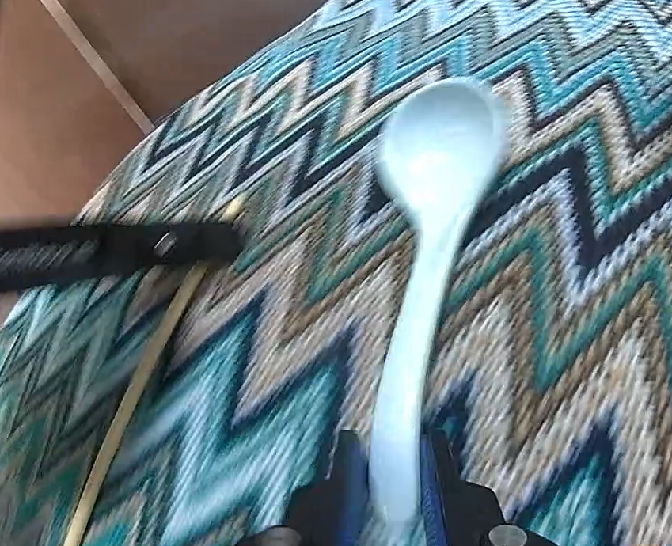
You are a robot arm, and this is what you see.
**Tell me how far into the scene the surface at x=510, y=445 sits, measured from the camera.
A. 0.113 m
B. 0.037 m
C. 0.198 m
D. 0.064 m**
A.

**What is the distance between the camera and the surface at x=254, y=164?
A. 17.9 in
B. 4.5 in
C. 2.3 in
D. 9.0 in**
D.

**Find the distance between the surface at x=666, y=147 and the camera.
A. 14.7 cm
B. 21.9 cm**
A.

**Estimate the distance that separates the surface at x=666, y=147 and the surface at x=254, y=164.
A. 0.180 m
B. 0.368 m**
A.

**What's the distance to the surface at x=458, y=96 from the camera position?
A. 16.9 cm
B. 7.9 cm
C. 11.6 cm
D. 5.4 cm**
A.

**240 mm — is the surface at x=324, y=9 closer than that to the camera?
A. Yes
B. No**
B.

